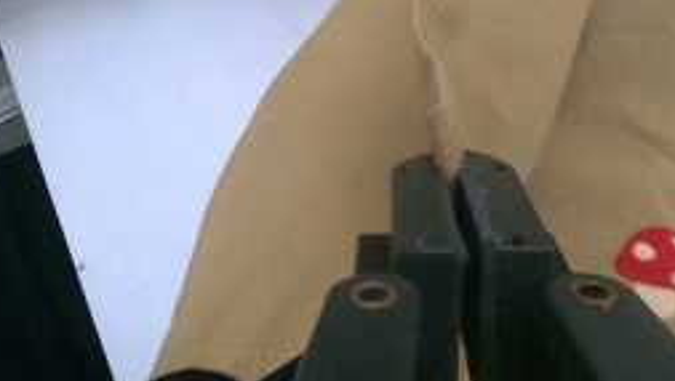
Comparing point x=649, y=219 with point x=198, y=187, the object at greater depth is point x=198, y=187.
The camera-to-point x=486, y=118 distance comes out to 6 inches.
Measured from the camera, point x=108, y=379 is 12 inches away.
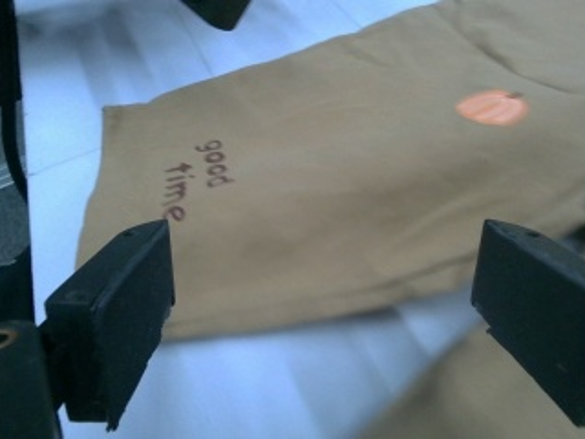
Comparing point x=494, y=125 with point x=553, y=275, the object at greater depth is point x=494, y=125.
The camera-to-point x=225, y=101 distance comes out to 8 inches.
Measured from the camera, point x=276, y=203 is 6 inches away.
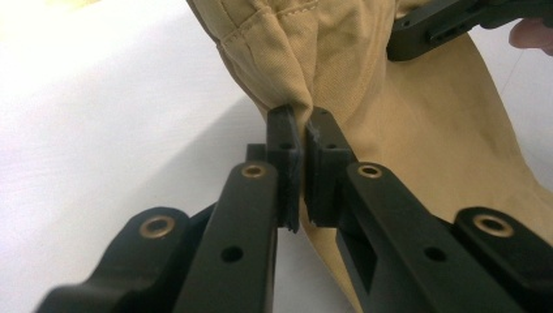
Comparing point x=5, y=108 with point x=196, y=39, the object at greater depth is point x=196, y=39.
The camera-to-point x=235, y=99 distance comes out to 8 inches.
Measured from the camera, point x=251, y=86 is 4 inches away.
